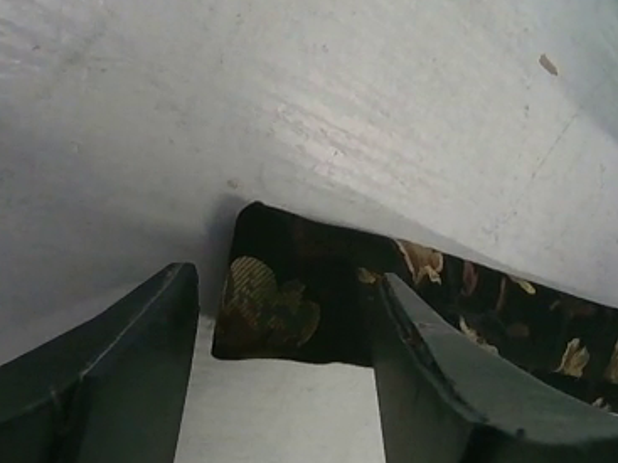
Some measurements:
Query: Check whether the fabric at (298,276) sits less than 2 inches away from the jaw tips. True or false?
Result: true
